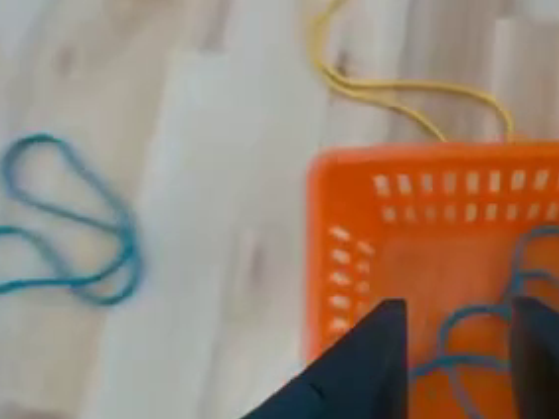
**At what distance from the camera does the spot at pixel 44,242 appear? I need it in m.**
0.273 meters.

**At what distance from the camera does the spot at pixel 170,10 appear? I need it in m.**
0.286 meters.

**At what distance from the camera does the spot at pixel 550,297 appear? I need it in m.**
0.213 meters.

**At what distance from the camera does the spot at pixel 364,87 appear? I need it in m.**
0.254 meters.

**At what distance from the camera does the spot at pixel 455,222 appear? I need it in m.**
0.221 meters.

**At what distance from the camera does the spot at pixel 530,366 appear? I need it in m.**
0.086 meters.

